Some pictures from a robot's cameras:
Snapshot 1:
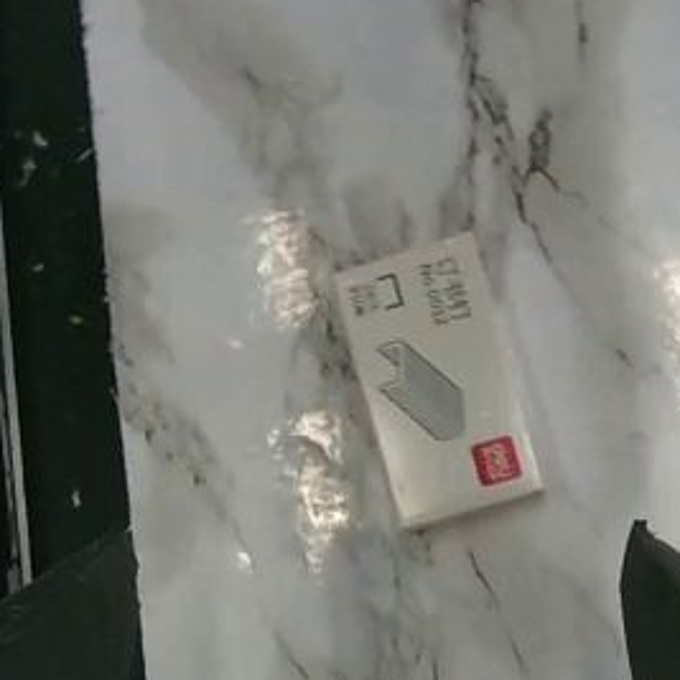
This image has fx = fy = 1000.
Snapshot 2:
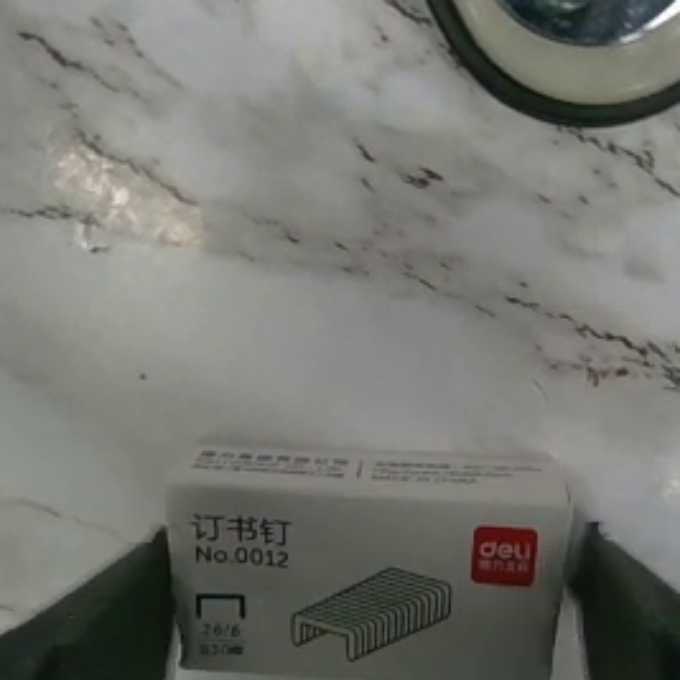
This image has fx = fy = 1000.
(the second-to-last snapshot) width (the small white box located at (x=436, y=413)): 2.9 cm
